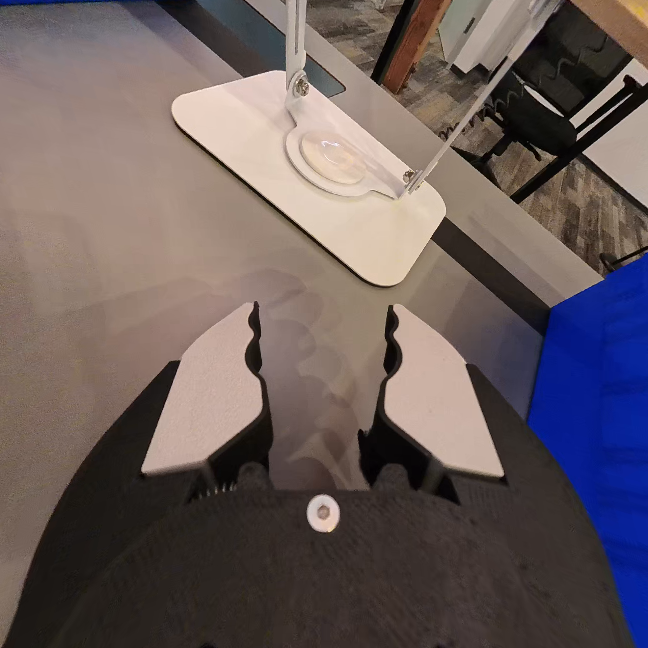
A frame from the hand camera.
From where the picture was taken, the point at x=145, y=106 is about 0.202m away.
Measured in 3D, the distance from the point at x=354, y=198 to the point at x=623, y=123 is 4.382m.
The z-distance from the camera to the point at x=354, y=198 is 0.238m.
The z-distance from the camera to the point at x=506, y=7 is 2.367m.
Judging by eye, the point at x=422, y=461 is 0.064m from the camera.
Between the point at x=181, y=377 and the point at x=363, y=87, the one lying at greater depth is the point at x=363, y=87.
The picture puts the point at x=623, y=123 at a depth of 2.763m.
